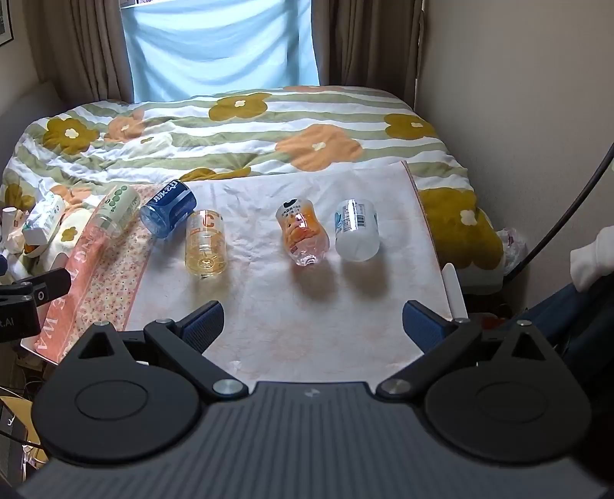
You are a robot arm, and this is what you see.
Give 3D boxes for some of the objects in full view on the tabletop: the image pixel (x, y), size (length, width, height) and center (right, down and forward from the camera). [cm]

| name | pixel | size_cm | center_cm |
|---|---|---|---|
| clear orange-label bottle | [205, 254] | [7.7, 5.4, 5.7] | [-13.9, -0.5, 39.0] |
| white plastic bottle | [357, 239] | [7.1, 5.5, 5.7] | [6.8, -2.3, 39.9] |

